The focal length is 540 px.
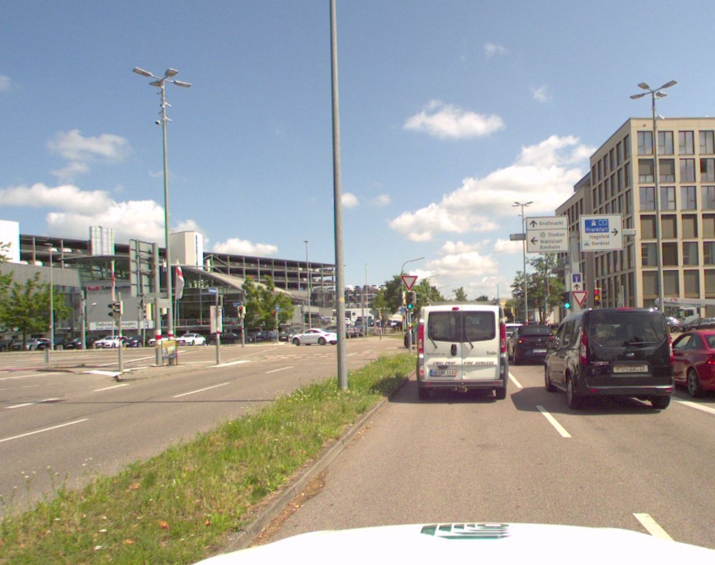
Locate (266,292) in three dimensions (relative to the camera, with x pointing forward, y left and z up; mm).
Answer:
(57976, 8630, -1082)

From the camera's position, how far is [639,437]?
255 inches

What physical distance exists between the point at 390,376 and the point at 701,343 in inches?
291

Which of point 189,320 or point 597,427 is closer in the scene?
point 597,427

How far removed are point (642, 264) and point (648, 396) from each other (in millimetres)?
62219

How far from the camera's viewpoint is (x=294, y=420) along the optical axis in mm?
7886

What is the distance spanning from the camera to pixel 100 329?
3054 inches

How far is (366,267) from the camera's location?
2611 inches

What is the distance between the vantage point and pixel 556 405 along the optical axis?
9592 mm

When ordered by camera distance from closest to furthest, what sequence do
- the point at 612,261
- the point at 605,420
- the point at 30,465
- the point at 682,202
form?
the point at 30,465 < the point at 605,420 < the point at 682,202 < the point at 612,261

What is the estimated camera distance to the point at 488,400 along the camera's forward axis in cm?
1060

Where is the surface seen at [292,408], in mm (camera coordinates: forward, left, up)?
(9289, 990, -2090)

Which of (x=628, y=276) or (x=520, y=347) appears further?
(x=628, y=276)

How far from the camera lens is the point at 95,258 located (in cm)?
7945

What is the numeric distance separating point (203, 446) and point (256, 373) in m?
13.6

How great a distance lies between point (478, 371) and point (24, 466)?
698 centimetres

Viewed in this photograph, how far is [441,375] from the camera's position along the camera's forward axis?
10345 mm

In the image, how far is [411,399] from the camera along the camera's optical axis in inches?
441

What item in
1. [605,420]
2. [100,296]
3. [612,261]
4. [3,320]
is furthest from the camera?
[100,296]

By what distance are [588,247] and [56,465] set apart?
23.6 meters

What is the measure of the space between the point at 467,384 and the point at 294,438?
15.4 feet

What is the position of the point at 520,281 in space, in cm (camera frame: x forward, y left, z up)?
(6637, -2101, 14)

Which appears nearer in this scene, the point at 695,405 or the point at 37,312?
the point at 695,405
